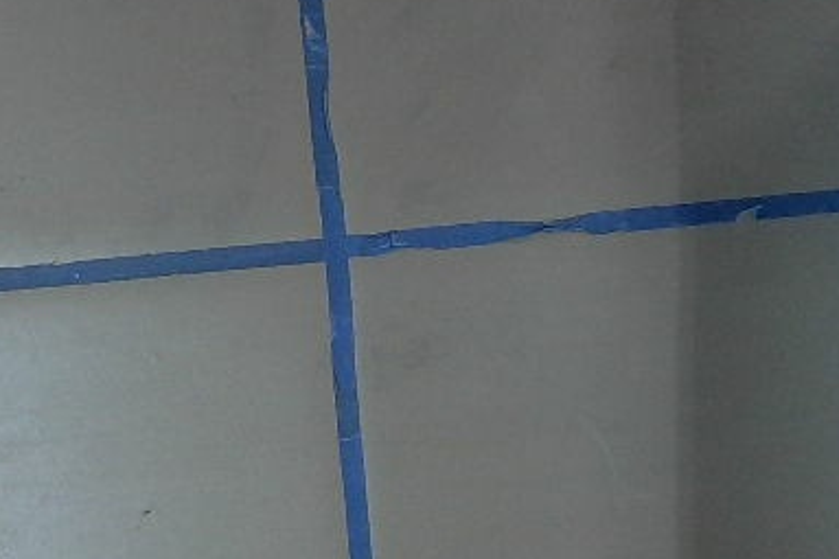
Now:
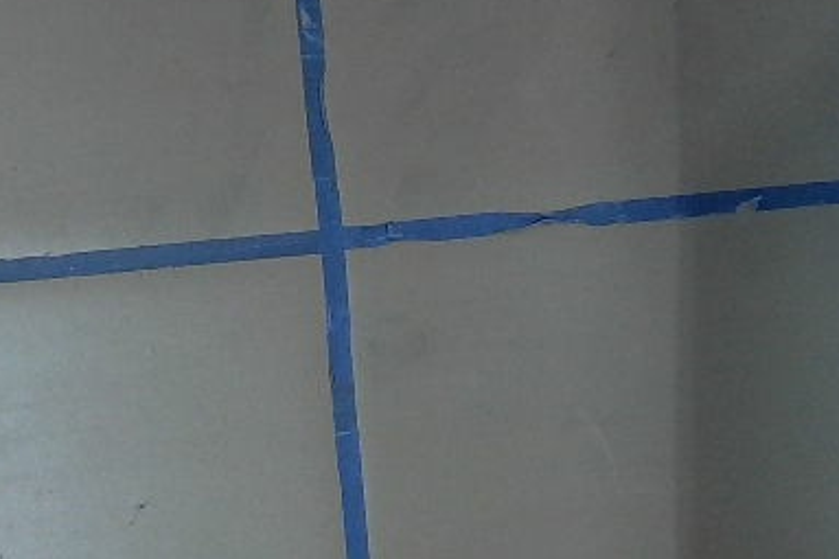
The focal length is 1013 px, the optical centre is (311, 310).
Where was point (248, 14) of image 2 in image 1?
[253, 25]
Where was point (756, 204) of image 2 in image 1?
[756, 213]
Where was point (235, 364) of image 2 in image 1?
[239, 371]
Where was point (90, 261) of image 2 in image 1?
[96, 269]
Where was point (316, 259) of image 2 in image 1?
[320, 267]
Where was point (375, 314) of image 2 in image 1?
[378, 322]
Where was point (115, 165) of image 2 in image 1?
[121, 174]
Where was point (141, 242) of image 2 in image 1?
[146, 250]
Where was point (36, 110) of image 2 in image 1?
[43, 120]
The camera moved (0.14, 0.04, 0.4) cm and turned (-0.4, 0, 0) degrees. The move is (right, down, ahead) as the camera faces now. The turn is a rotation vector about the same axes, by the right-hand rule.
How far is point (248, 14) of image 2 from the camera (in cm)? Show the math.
In image 1: (253, 25)
Lens distortion: small
With the camera's turn undone = (253, 25) rotated by (0.4, 0, 0) degrees = (253, 17)
Parallax in x = 253 - 248 = 5 px, too small to triangulate
Depth by eye ≈ 41.8 cm
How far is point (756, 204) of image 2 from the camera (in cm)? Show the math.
In image 1: (756, 213)
Lens distortion: small
With the camera's turn undone = (756, 213) rotated by (0.4, 0, 0) degrees = (756, 206)
Parallax in y = 206 - 204 = 2 px, too small to triangulate
Depth by eye ≈ 43.2 cm
